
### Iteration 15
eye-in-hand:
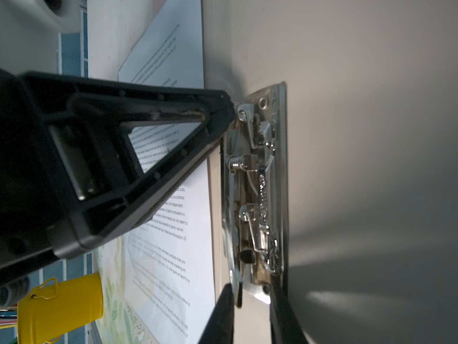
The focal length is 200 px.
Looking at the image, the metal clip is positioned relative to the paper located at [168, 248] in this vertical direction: up.
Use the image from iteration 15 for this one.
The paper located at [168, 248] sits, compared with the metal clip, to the left in the photo.

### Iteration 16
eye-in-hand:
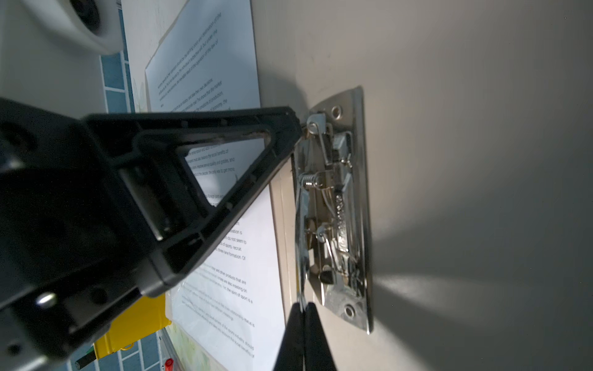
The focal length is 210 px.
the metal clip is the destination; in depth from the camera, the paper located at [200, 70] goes closer
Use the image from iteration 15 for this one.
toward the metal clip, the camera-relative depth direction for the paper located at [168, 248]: closer
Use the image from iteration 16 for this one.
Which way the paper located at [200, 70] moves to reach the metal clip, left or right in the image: right.
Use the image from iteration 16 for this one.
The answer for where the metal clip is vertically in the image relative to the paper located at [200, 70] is down.
